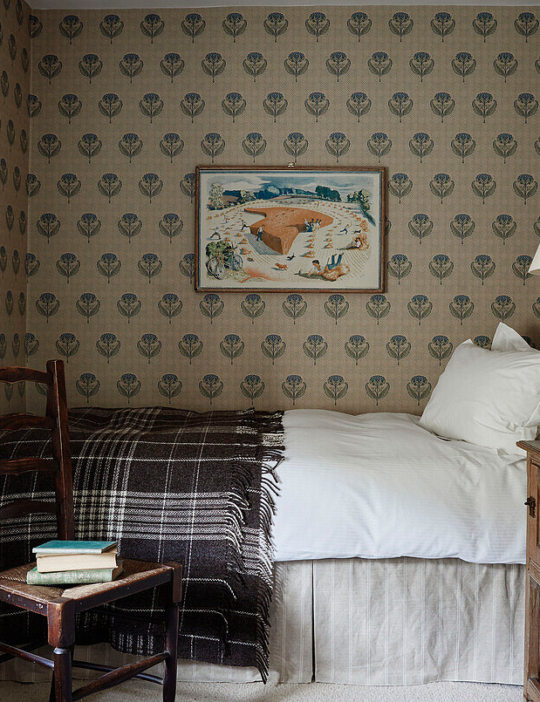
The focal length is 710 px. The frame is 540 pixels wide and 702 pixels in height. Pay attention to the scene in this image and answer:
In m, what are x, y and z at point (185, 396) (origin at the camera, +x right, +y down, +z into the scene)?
(-0.43, 0.23, 3.65)

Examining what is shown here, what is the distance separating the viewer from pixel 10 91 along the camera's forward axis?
343cm

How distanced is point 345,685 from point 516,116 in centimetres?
278

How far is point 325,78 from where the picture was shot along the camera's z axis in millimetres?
3604

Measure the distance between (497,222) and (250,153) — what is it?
1288mm

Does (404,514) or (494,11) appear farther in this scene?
(494,11)

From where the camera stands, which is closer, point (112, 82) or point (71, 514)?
point (71, 514)

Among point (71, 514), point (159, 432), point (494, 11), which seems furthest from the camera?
point (494, 11)

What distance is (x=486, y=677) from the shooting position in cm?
226

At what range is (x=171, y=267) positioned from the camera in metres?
3.66

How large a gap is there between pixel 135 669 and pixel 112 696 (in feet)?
1.29

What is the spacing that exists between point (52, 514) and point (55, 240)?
1.77 m

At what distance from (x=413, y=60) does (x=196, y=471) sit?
2399mm

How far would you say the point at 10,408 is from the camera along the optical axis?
3.43 metres

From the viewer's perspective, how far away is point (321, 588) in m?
2.29

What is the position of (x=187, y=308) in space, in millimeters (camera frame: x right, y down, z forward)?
(-413, -214, 3647)

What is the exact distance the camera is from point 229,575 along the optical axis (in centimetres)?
227

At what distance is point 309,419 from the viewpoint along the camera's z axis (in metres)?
2.98

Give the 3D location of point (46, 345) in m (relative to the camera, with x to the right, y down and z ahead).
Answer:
(-1.13, -0.02, 3.66)

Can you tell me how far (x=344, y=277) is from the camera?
358cm

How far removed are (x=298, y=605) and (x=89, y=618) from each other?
68cm

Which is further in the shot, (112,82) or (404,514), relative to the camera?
(112,82)

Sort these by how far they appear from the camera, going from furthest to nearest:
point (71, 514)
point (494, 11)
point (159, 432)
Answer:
point (494, 11) → point (159, 432) → point (71, 514)
